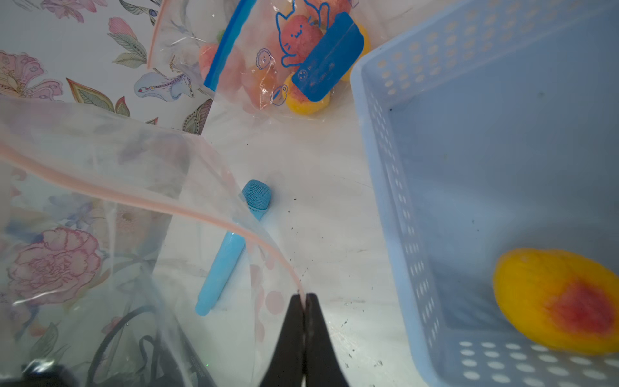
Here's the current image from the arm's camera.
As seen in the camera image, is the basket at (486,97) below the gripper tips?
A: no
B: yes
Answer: A
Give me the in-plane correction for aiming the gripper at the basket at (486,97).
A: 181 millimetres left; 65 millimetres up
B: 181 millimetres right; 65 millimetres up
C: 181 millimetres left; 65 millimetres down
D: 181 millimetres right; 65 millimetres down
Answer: B
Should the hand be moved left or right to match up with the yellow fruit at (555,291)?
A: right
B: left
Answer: A
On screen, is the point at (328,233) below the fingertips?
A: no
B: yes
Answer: A
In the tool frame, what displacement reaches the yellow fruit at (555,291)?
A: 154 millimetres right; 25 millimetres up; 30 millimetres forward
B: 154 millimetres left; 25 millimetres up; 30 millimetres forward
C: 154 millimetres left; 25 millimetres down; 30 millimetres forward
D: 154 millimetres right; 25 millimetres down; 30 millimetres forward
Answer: D
